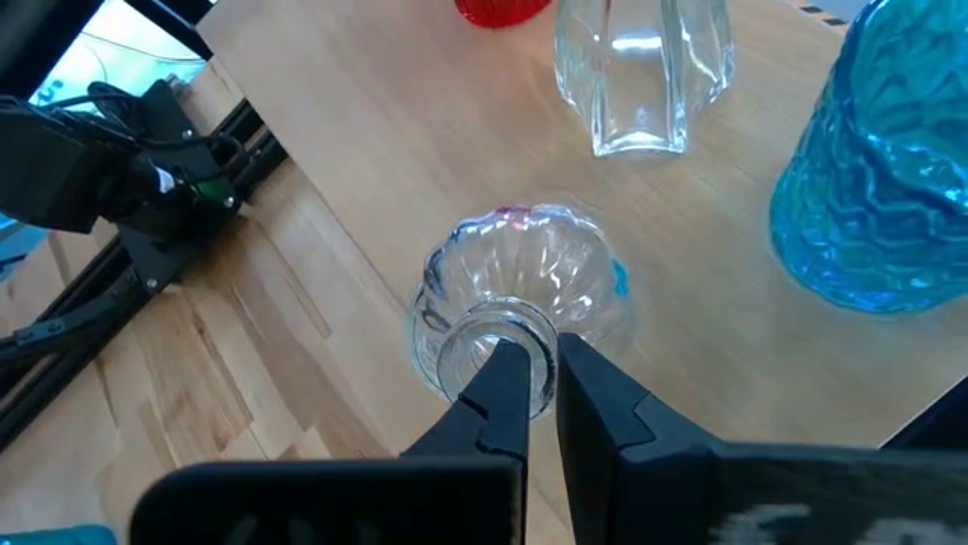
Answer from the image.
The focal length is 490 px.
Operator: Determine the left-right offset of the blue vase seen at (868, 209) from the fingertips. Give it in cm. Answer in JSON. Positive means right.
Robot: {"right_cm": 7.2}
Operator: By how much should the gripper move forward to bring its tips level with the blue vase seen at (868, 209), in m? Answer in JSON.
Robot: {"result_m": 0.010}
